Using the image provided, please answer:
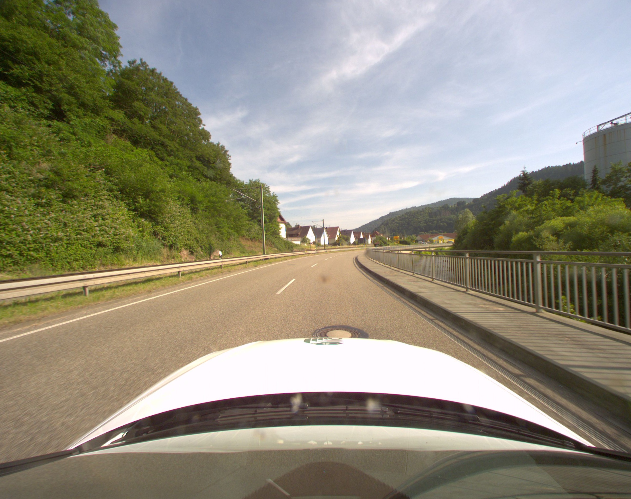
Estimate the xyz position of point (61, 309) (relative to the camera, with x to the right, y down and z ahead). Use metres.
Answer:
(-5.85, 1.36, 5.35)

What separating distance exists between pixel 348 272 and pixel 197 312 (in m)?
10.5

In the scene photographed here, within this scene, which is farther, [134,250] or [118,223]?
[134,250]

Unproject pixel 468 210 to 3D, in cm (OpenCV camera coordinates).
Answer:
(4552, -1141, 7248)

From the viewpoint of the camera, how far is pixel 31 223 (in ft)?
38.0

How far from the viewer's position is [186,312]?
5652 millimetres

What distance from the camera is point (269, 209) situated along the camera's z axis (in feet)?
179

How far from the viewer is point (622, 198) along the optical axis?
24.7 meters

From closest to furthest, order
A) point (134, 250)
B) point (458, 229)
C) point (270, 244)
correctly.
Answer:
point (134, 250)
point (270, 244)
point (458, 229)

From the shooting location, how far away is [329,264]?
2241 cm

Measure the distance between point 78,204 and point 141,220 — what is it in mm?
4785

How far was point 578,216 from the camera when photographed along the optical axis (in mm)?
21792

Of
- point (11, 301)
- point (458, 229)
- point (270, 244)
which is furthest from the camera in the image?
point (458, 229)

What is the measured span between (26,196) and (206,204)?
15.8 metres

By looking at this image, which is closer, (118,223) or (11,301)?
(11,301)

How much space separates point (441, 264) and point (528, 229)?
30.0 m

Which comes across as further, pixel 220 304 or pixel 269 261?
pixel 269 261

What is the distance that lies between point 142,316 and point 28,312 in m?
2.16

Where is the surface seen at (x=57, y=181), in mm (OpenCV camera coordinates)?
(-15020, -3743, 13531)

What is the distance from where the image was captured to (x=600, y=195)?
102ft

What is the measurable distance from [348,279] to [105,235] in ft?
51.6

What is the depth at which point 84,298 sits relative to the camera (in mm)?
6205

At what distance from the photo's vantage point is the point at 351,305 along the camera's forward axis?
621cm
